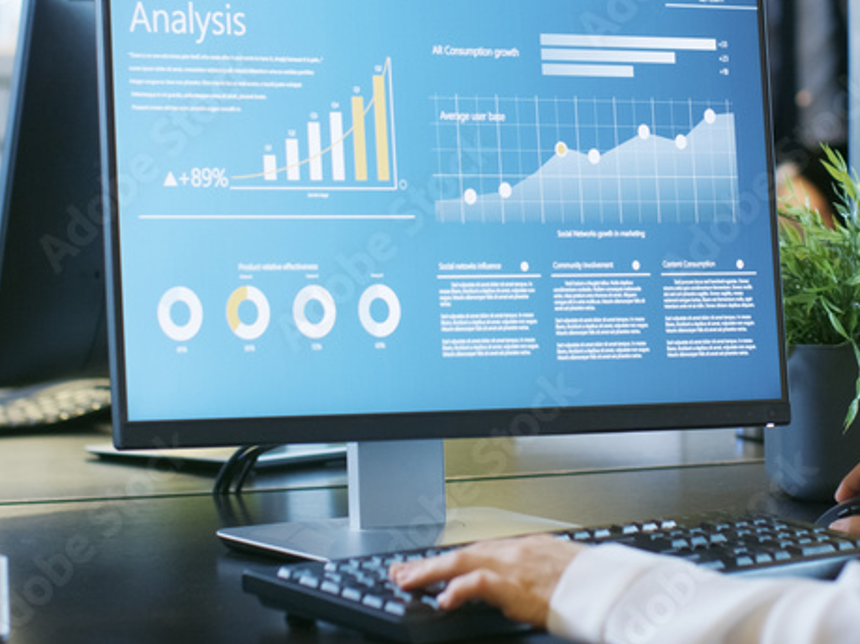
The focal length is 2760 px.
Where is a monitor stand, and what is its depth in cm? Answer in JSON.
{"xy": [388, 512], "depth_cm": 192.2}
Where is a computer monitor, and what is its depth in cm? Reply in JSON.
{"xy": [428, 201], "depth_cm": 191.6}
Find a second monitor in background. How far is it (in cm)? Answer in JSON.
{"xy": [47, 201], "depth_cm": 224.4}
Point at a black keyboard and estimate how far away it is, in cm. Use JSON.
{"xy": [433, 624], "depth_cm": 165.1}
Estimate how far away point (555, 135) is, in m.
1.966
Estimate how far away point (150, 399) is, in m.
1.824
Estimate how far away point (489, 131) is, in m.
1.948
